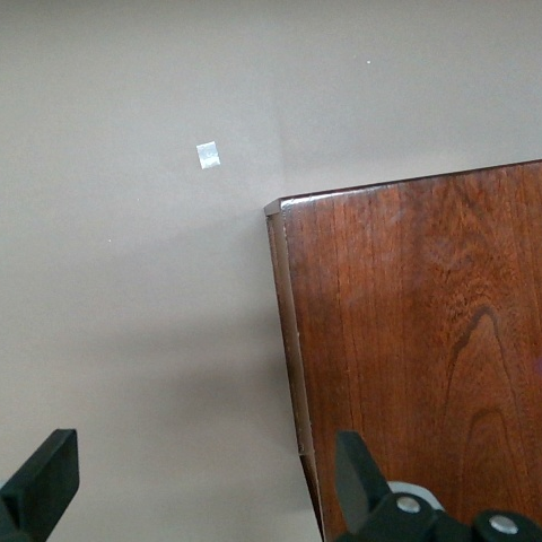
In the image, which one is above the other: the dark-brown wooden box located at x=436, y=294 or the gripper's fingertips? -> the dark-brown wooden box located at x=436, y=294
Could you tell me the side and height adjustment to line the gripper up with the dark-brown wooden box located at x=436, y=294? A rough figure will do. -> 176 mm to the right and 30 mm up
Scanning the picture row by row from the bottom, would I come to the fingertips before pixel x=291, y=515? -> no
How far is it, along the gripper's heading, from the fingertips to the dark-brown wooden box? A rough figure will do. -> 199 mm
